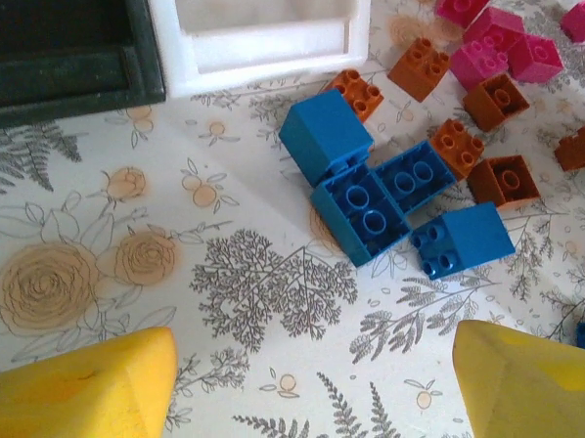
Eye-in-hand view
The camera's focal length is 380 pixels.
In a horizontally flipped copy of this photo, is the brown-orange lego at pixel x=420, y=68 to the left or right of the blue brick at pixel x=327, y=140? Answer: Left.
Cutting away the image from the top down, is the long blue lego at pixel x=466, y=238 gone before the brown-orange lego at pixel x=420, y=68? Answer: No.
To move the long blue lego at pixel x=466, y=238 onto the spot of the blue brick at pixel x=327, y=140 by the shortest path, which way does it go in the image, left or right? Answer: Left.
